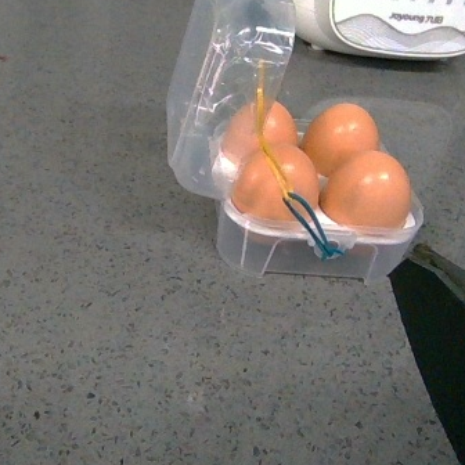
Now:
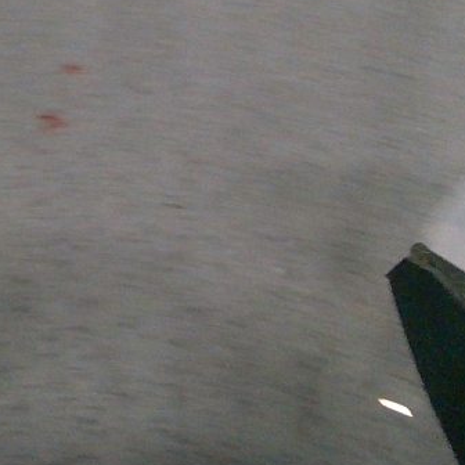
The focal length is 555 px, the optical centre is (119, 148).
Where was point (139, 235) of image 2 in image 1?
[43, 131]
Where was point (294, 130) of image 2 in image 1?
[137, 93]
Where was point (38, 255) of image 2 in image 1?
out of view
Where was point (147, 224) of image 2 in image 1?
[48, 127]
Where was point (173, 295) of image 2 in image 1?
[61, 152]
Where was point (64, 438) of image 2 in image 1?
[0, 199]
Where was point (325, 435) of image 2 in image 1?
[134, 196]
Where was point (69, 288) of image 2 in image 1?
[2, 150]
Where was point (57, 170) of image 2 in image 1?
out of view
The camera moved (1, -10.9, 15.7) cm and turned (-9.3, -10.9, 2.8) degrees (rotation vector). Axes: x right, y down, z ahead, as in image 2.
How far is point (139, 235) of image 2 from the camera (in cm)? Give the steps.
In image 1: (43, 131)
Lens distortion: small
With the camera's turn undone = (43, 131) rotated by (9.3, 10.9, -2.8) degrees = (146, 41)
Parallax in y = 41 - 235 = -194 px
Pixels from centre = 41 - 148 = -107 px
Depth = (focal length · move down - pixels from centre · move ahead) / parallax = (555 · (-10.9) - (-107) · 15.7) / (-194) = (-6049.5 - (-1679.9)) / (-194) = -4369.6 / (-194) = 22.5 cm
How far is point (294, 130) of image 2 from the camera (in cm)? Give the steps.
In image 1: (137, 93)
Lens distortion: small
With the camera's turn undone = (137, 93) rotated by (9.3, 10.9, -2.8) degrees = (242, -7)
Parallax in y = -7 - 130 = -137 px
Pixels from centre = -7 - 148 = -155 px
Depth = (focal length · move down - pixels from centre · move ahead) / parallax = (555 · (-10.9) - (-155) · 15.7) / (-137) = (-6049.5 - (-2433.5)) / (-137) = -3616 / (-137) = 26.4 cm
